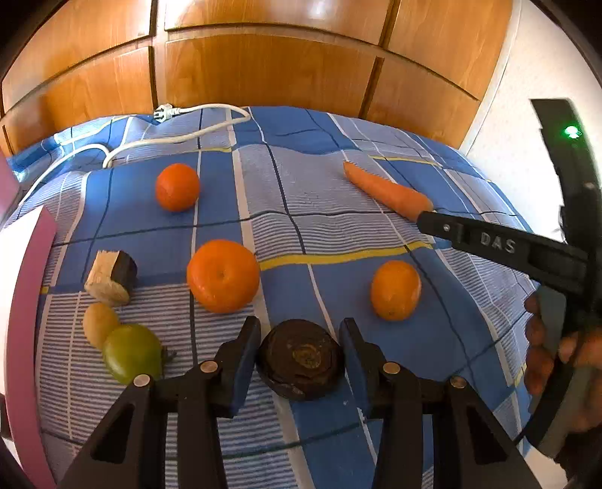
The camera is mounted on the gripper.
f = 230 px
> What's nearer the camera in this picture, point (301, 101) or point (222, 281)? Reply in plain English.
It's point (222, 281).
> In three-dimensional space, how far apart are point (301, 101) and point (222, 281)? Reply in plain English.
38.2 centimeters
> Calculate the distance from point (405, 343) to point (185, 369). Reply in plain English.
The distance is about 13.0 centimeters.
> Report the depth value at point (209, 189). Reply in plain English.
The camera is 18.8 centimeters from point (209, 189).
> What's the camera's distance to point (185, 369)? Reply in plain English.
Depth: 10.2 centimeters.
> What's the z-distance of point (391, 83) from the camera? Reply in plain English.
The camera is 33.4 centimeters from point (391, 83).
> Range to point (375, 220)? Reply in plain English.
About 19.8 centimeters.
